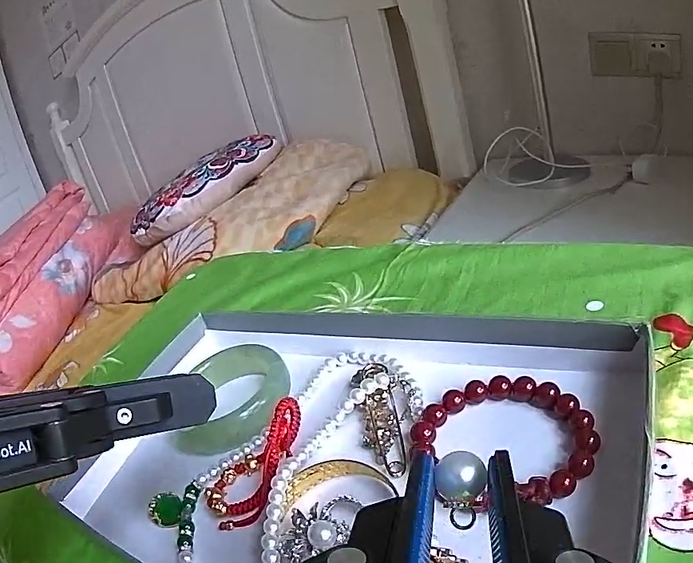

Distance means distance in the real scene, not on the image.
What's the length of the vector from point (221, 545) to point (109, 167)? 168.4cm.
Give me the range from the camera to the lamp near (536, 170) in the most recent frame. 83.4cm.
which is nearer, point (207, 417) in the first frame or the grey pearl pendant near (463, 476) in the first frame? The grey pearl pendant near (463, 476) in the first frame.
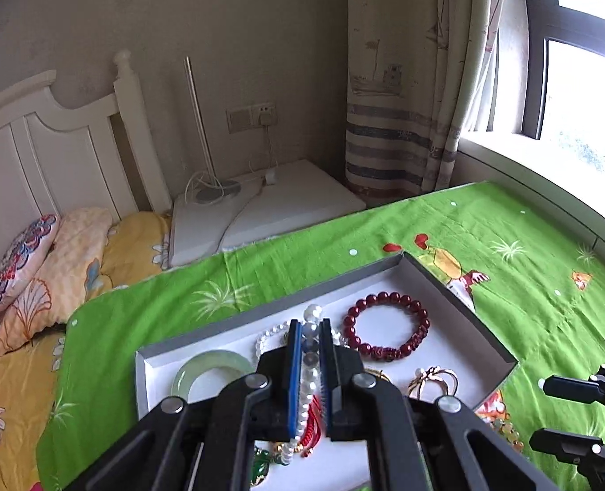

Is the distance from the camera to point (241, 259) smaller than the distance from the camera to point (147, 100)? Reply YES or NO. YES.
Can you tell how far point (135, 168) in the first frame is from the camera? 151.3cm.
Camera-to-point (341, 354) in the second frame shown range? 9.4cm.
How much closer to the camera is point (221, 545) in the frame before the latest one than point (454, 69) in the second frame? 22.1cm.
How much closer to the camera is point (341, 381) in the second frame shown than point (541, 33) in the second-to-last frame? 72.1cm.
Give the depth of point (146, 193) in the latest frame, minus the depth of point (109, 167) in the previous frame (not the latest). -76.8cm.
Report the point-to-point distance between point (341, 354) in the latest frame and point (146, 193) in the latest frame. 93.7cm.
